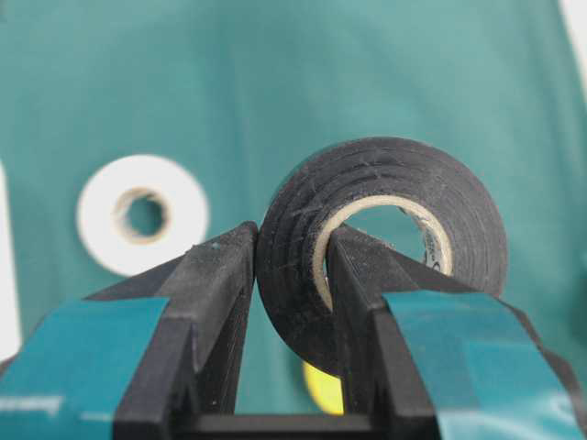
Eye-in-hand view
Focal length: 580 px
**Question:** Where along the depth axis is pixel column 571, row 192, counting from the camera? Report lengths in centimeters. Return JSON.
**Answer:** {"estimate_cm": 39.7}

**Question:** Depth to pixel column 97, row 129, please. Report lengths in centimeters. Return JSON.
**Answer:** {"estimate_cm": 38.8}

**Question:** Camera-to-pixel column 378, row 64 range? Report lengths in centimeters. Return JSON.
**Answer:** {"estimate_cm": 39.6}

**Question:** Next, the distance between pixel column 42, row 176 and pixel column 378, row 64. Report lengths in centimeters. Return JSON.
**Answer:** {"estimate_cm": 23.7}

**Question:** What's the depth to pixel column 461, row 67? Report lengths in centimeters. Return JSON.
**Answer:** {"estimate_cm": 39.8}

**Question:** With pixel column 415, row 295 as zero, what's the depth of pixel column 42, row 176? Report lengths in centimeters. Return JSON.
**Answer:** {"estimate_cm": 29.7}

